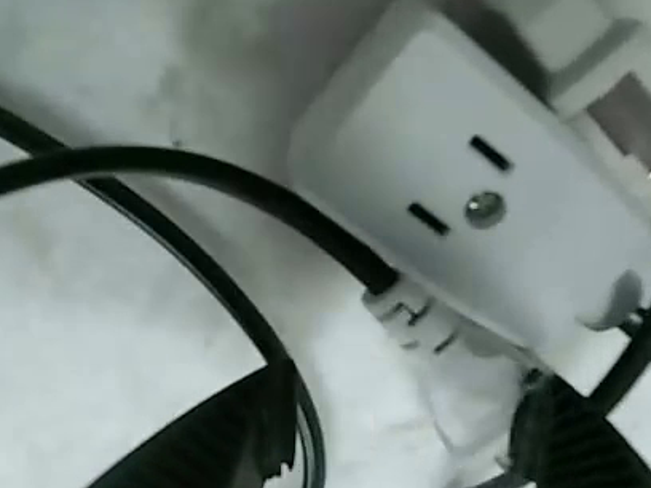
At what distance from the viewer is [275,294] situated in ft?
0.43

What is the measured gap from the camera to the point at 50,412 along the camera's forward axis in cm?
13.7

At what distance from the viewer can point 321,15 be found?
11.5 cm

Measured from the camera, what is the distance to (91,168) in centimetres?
11.0

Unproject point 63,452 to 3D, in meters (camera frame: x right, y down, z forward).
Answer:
(-0.052, 0.041, 0.141)

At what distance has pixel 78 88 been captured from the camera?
11.4 cm

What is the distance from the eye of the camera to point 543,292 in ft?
0.38

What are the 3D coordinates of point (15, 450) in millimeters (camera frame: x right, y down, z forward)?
(-61, 41, 140)

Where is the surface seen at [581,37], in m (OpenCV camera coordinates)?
(0.037, -0.030, 0.107)

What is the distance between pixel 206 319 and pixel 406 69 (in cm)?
6.1

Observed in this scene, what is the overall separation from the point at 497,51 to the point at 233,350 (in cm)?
7.1

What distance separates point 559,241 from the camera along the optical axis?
4.40 inches

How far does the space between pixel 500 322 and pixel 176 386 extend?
0.06 m

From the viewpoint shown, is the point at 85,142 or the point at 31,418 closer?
the point at 85,142

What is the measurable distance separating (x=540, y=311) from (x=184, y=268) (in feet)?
0.20

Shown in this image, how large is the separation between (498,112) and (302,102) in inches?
1.34

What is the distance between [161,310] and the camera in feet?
0.43

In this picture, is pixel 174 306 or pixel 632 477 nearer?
pixel 632 477

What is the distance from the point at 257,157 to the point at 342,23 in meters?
0.03

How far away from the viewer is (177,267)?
0.13m
